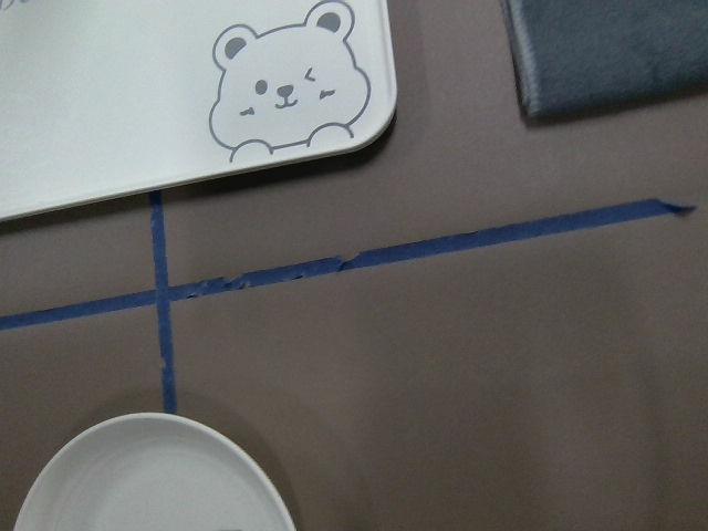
1. Nearer to camera: the spot at x=481, y=303, or the spot at x=103, y=297?
[A] the spot at x=481, y=303
[B] the spot at x=103, y=297
A
2. Compare the depth of the spot at x=507, y=309 and the spot at x=62, y=285; which is closer to the camera?
[A] the spot at x=62, y=285
[B] the spot at x=507, y=309
B
3. distance from camera to the spot at x=666, y=104?
[A] 7.1 cm
[B] 3.6 cm
[C] 14.2 cm
[D] 28.1 cm
D
4. How far back from the lens is the spot at x=409, y=52?
[A] 60.6 cm
[B] 214.2 cm
[C] 32.3 cm
[D] 114.0 cm
C
5. The spot at x=357, y=409 — depth?
[A] 30.3 cm
[B] 252.2 cm
[C] 124.5 cm
[D] 61.5 cm
A
6. How far is the spot at x=507, y=309 to the spot at x=103, y=297?
[A] 8.4 cm
[B] 15.1 cm
[C] 27.0 cm
C
7. Can you estimate how far the spot at x=409, y=52 is from the spot at x=62, y=285?
[A] 48.1 cm
[B] 28.9 cm
B
